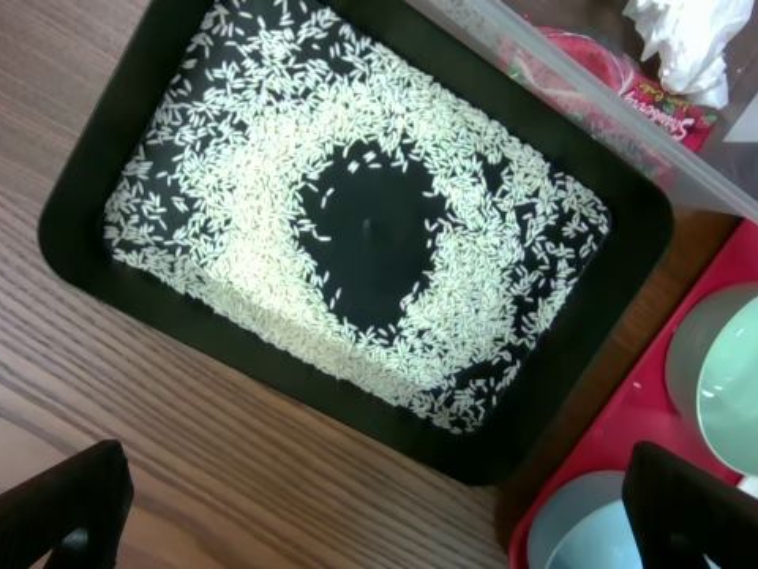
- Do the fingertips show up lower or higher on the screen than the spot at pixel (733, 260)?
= lower
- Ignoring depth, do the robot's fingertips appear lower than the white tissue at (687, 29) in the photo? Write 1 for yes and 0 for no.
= 1
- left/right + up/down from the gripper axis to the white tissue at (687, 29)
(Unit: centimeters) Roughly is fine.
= 15 right, then 8 up
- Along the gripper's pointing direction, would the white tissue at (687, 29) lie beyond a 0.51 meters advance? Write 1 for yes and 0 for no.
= 0
